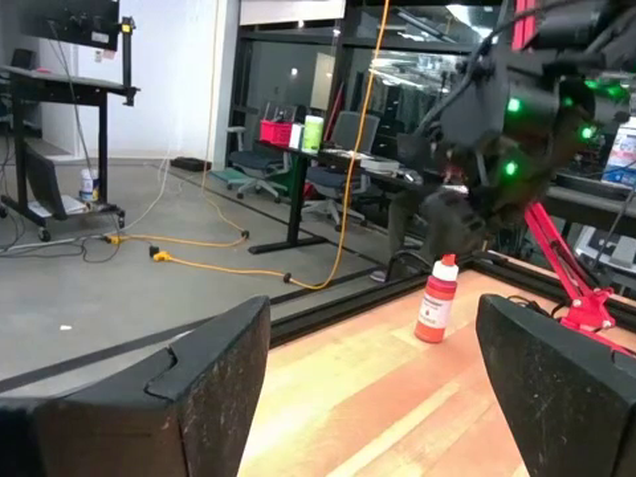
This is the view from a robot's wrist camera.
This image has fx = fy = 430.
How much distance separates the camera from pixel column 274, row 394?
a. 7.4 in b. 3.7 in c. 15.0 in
c

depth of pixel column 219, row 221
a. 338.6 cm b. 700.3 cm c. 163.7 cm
a

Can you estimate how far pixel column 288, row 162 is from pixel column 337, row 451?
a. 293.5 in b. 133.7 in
b

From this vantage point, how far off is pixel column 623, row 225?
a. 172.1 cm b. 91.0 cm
b

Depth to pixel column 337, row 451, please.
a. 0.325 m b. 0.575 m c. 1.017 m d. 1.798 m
a

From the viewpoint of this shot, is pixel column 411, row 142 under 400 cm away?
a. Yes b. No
a

